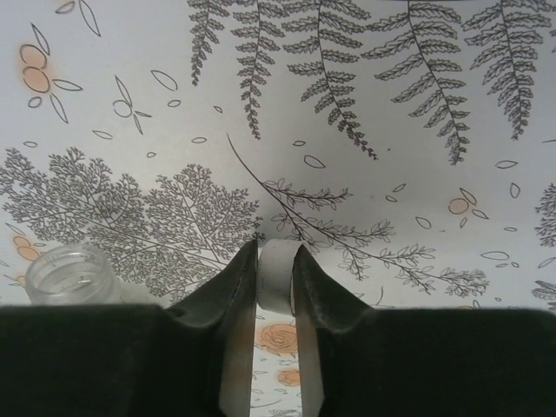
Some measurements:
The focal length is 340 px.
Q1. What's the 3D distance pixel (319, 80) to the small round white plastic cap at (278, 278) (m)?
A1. Close to 0.075 metres.

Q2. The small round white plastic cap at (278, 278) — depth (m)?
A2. Depth: 0.135 metres.

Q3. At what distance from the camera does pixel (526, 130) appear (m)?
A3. About 0.113 metres from the camera.

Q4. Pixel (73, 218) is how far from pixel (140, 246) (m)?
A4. Roughly 0.033 metres in a straight line.

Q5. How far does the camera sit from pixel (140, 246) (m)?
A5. It's 0.162 metres away.

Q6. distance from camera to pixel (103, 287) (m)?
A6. It's 0.144 metres away.

